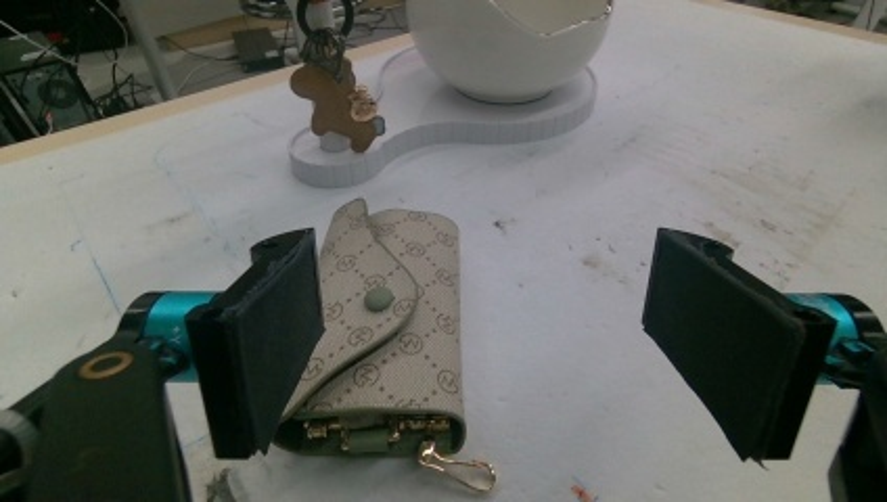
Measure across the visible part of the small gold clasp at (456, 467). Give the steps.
Real size ≈ 2.5 cm
Endpoints: (422, 454), (494, 481)
Size in pixels = √((494 - 422)² + (481 - 454)²) = 77 px
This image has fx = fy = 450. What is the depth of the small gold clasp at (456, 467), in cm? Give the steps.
Depth = focal length × real size / size in pixels = 450 × 2.5 / 77 = 14.6 cm
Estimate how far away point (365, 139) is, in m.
0.264
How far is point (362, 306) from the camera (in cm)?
16.1
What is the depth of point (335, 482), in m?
0.145
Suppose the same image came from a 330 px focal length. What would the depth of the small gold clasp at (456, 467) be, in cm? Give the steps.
Depth = focal length × real size / size in pixels = 330 × 2.5 / 77 = 10.7 cm
